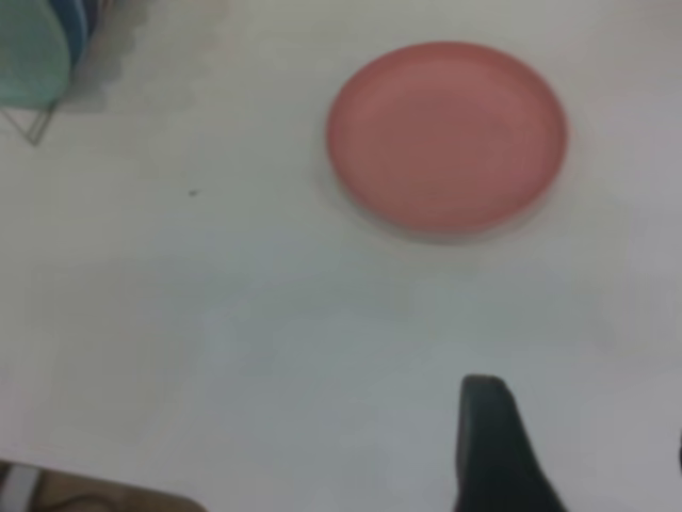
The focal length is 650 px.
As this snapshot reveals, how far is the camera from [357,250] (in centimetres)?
52.5

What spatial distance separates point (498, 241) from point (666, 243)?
4.90 inches

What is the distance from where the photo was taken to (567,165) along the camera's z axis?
0.543 m

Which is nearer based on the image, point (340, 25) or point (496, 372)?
point (496, 372)

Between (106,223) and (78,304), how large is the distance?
7.7 cm

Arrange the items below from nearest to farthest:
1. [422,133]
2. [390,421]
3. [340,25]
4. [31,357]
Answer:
1. [390,421]
2. [31,357]
3. [422,133]
4. [340,25]

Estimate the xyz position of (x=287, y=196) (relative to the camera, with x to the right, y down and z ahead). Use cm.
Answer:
(-4.1, -5.6, 55.7)

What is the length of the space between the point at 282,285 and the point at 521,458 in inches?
16.81

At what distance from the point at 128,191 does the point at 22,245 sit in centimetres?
9.9

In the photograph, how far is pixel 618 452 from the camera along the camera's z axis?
0.430 meters

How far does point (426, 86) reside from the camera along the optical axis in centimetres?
59.3

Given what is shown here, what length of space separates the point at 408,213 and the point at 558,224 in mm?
118

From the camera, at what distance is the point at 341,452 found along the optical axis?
0.450 meters

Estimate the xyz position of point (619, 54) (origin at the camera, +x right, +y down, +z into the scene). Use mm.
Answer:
(259, -188, 596)

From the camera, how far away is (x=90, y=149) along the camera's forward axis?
1.986 ft

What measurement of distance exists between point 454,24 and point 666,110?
0.210 metres

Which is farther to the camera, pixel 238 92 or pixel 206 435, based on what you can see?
pixel 238 92

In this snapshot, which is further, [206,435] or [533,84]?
[533,84]

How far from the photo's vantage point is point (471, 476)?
90 mm

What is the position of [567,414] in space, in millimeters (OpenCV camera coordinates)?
(158, 104, 446)

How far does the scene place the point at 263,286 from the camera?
20.38 inches

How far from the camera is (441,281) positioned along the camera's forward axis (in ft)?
1.653

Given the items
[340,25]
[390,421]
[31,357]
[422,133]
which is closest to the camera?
[390,421]
